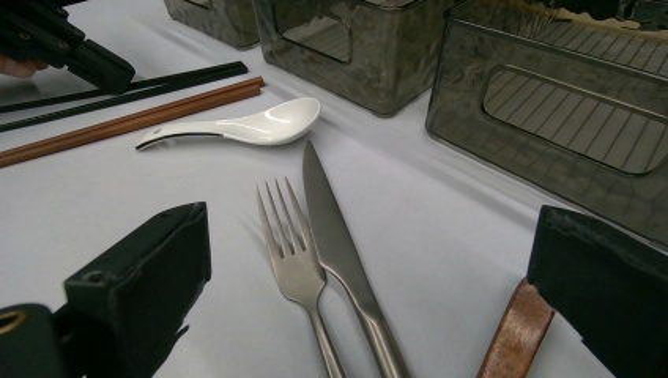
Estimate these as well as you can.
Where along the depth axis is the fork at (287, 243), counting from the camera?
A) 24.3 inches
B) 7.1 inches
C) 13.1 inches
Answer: B
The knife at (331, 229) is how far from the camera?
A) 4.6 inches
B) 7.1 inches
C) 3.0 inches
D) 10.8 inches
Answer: B
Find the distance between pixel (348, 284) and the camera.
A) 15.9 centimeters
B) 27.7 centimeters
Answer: A
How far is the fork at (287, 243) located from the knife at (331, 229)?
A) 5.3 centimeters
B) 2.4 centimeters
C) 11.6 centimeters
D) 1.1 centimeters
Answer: B
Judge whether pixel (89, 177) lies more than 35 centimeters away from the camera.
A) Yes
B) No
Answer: B
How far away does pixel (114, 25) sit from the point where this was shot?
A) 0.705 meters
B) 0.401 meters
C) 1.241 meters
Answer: B
